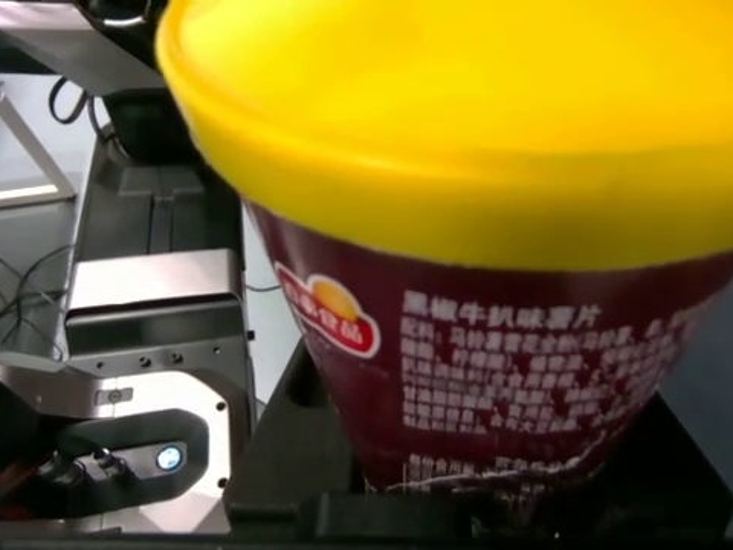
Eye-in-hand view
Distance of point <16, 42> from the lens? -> 0.406 m
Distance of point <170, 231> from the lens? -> 0.490 m
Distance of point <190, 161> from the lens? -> 0.529 m
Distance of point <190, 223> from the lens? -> 0.495 m
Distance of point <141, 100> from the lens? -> 0.474 m
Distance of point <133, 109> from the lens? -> 0.481 m
